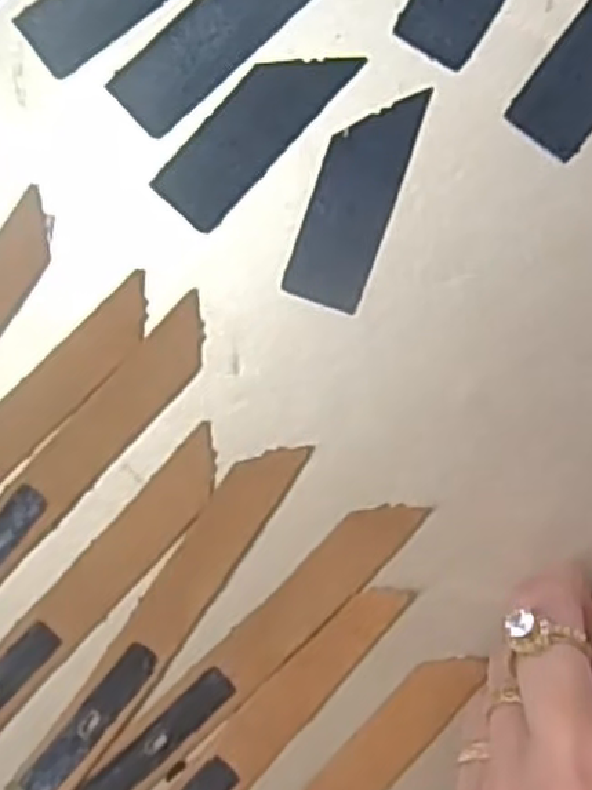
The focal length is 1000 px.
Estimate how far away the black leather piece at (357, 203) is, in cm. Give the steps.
Edge pixels: (423, 91), (347, 314)
Real size ~ 6.6 cm
Apparent size = sqrt((423 - 347)**2 + (314 - 91)**2) = 236 px
Distance = focal length * real size / apparent size = 1000 * 6.6 / 236 = 28.0 cm
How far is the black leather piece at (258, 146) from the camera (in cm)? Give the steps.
Edge pixels: (346, 58), (193, 228)
Real size ~ 6.5 cm
Apparent size = sqrt((346 - 193)**2 + (228 - 58)**2) = 229 px
Distance = focal length * real size / apparent size = 1000 * 6.5 / 229 = 28.4 cm
